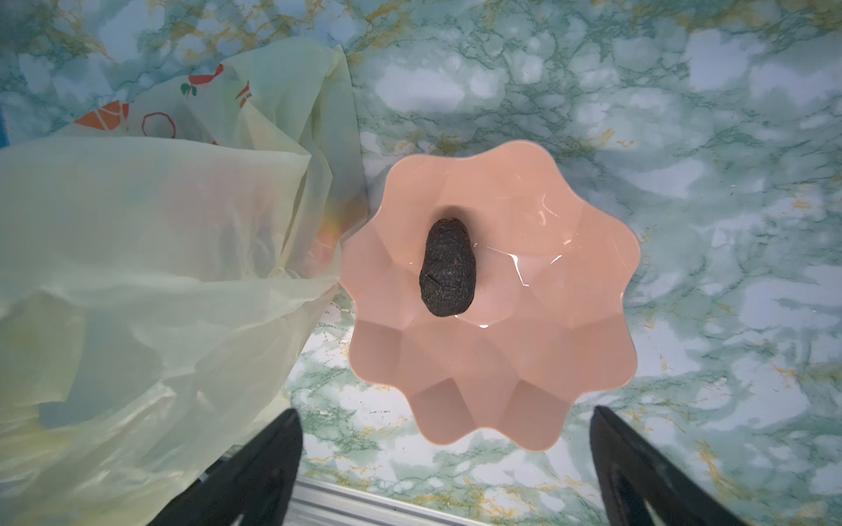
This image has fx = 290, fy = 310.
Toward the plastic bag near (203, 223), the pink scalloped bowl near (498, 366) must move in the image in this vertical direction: up.
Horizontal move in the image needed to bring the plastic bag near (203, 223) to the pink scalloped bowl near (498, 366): right.
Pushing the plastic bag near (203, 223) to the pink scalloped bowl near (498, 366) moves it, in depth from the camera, farther
